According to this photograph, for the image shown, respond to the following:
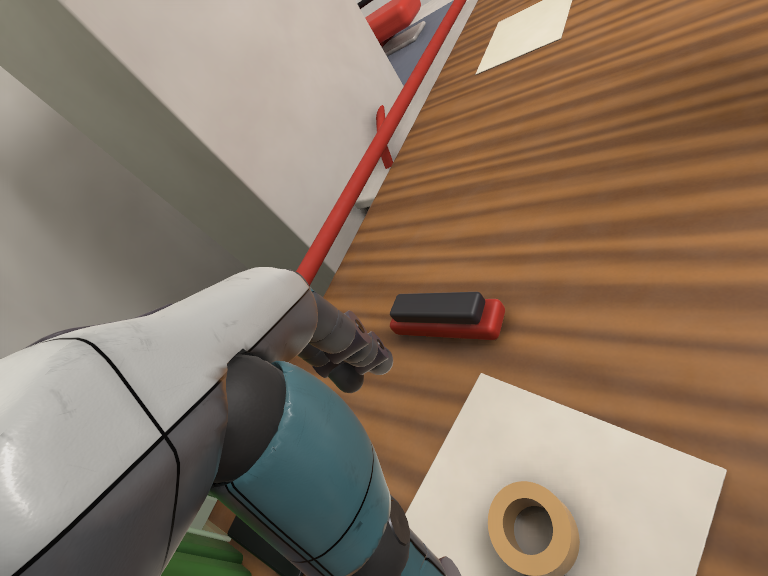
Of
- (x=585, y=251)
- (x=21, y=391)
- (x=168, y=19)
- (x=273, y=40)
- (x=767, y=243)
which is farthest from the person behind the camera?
(x=273, y=40)

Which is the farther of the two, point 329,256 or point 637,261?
point 329,256

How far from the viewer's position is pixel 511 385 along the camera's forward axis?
0.421 m

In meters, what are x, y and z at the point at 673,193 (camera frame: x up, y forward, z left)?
(0.111, 0.455, -0.341)

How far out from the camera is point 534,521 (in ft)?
1.102

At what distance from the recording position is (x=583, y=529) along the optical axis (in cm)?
31.4

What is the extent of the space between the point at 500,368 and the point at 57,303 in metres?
1.255

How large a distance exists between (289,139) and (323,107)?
15.9 centimetres

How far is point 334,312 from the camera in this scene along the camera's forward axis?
0.594 ft

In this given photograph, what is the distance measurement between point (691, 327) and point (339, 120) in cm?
93.4

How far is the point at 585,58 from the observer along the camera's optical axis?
729 millimetres

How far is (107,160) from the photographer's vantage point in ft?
3.964

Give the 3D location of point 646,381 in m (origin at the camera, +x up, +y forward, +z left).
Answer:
(-0.086, 0.355, -0.241)

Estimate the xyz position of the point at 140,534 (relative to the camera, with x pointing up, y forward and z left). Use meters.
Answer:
(-0.040, 0.063, 0.040)

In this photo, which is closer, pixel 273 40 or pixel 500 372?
pixel 500 372

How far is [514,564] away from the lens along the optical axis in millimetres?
303

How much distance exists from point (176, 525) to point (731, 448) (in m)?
0.387

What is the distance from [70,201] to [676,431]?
4.813 ft

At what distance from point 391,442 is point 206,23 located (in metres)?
0.857

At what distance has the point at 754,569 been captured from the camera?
0.256 m

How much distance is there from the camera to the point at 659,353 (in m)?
0.363

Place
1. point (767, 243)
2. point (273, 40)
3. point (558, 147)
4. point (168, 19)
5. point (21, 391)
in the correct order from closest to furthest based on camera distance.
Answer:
1. point (21, 391)
2. point (767, 243)
3. point (558, 147)
4. point (168, 19)
5. point (273, 40)

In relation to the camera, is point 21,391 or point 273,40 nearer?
point 21,391
